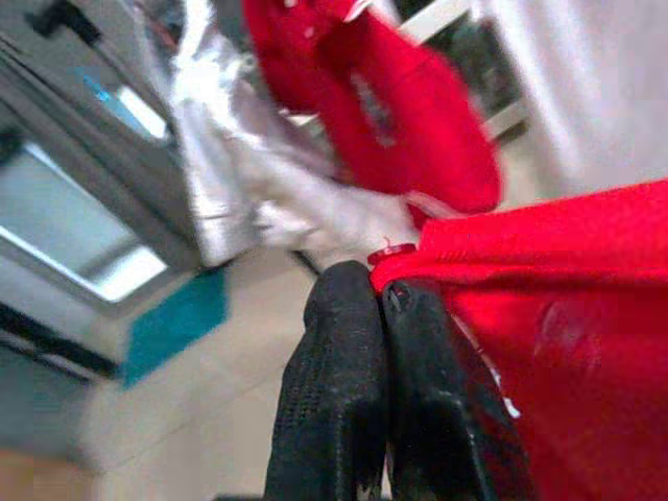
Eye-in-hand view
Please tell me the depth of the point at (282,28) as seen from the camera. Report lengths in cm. It's about 53.6 centimeters away.
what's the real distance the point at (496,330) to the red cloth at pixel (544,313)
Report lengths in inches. It comes to 0.4 inches.
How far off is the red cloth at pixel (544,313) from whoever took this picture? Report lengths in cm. The depth is 8.9 centimeters.
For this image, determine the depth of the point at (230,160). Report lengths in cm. Maybe 46.5 centimeters.
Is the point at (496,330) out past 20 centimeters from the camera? No.
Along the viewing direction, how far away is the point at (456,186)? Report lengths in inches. I'd say 16.6 inches.
